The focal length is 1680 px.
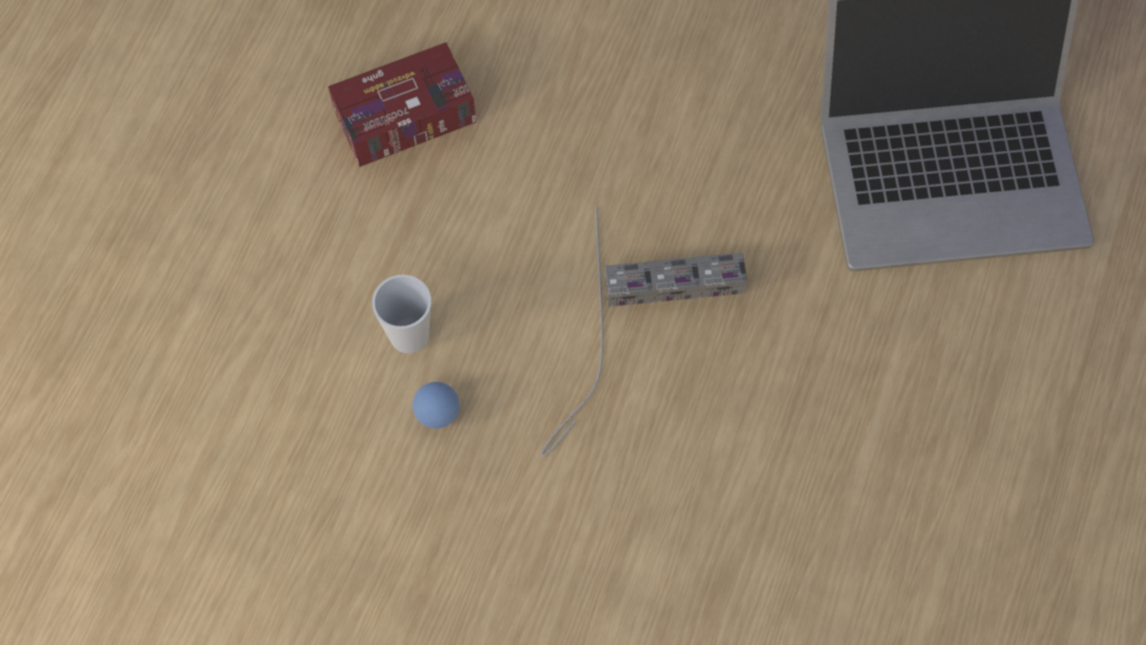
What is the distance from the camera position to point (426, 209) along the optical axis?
7.093 feet

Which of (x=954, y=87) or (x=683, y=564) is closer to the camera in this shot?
(x=683, y=564)

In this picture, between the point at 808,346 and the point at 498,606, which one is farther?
the point at 808,346

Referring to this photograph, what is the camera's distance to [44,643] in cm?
194.2

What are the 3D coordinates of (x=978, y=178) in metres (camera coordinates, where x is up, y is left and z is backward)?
(0.187, -0.524, -2.165)

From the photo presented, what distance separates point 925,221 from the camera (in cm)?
214.2

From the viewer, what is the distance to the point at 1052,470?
6.642ft

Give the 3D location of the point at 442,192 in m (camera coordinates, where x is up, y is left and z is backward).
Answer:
(0.168, 0.169, -2.171)

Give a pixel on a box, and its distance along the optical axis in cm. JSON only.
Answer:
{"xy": [403, 104], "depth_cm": 215.1}

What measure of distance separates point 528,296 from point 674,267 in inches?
7.39

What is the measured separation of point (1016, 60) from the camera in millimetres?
2159

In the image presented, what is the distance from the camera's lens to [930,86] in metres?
2.17

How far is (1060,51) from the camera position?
2156 millimetres

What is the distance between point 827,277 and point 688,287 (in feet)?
0.61

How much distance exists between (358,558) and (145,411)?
32.8 centimetres

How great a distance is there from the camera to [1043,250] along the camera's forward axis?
6.981 feet

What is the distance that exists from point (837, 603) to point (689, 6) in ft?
2.75

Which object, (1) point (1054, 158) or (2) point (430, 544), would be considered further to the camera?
(1) point (1054, 158)
